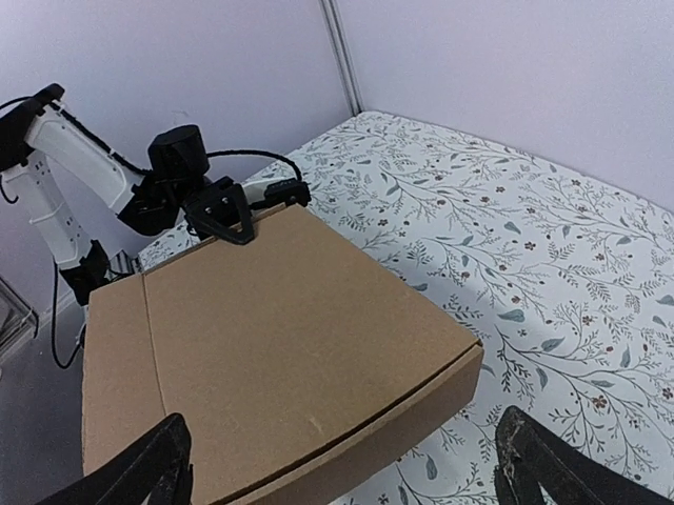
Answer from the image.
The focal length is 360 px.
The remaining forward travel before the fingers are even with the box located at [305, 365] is 0.10 m.
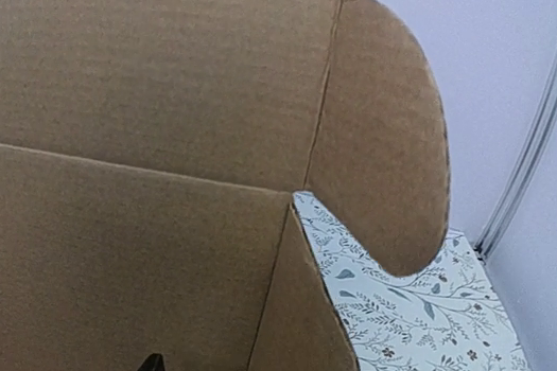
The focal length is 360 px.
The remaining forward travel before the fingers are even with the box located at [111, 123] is 0.03 m.
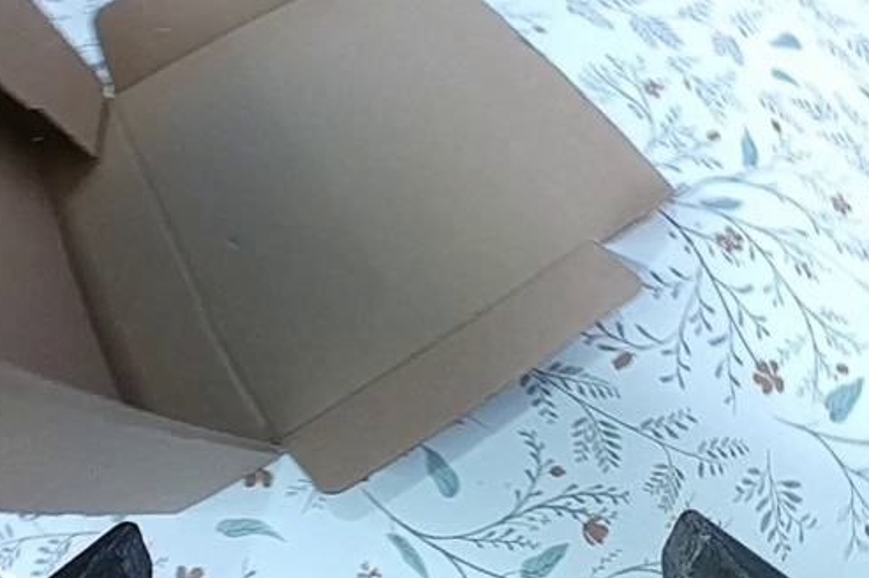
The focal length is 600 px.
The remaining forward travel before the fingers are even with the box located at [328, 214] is 0.23 m.
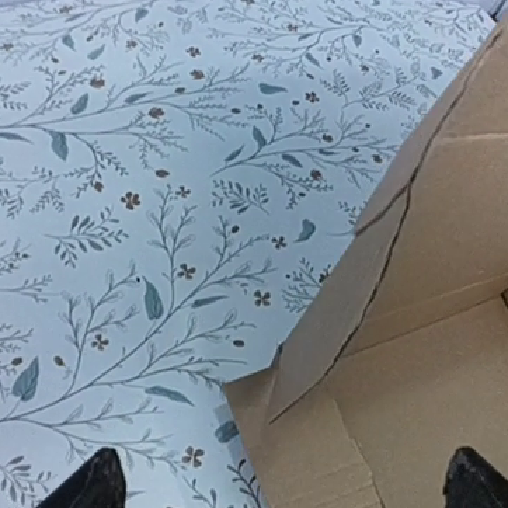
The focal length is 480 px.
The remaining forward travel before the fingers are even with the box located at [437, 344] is 0.25 m.
